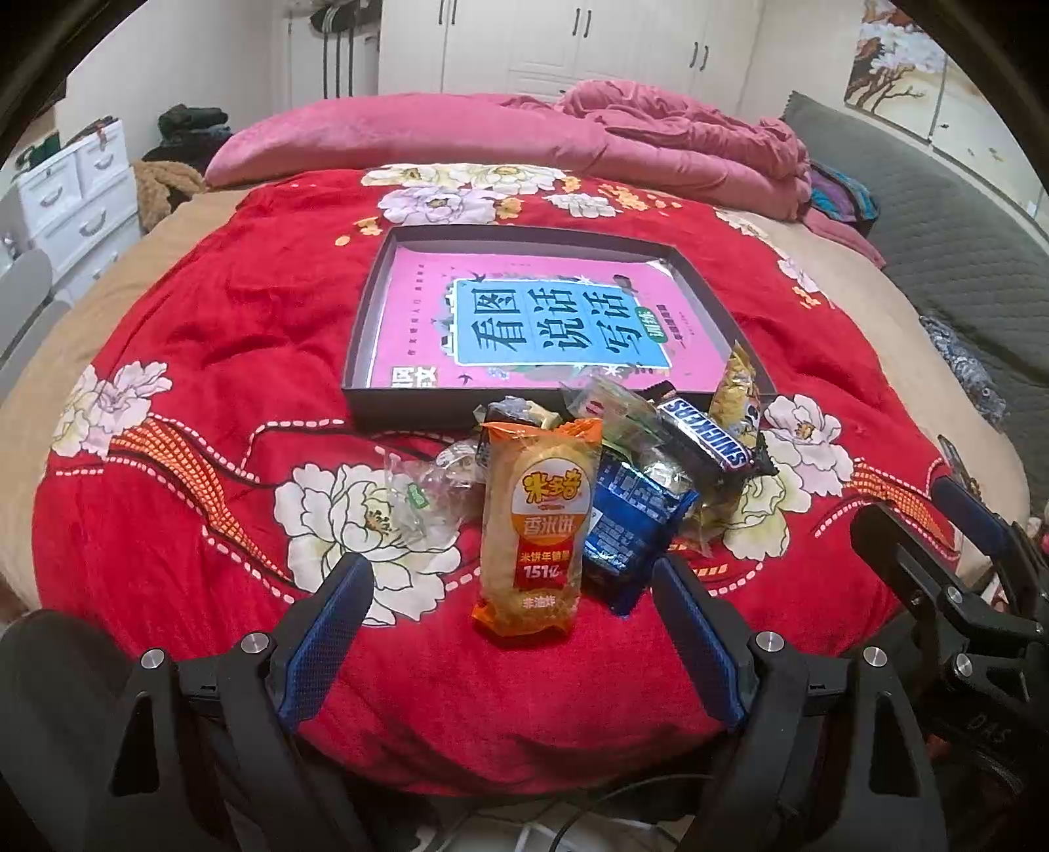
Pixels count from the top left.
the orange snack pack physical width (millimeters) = 46
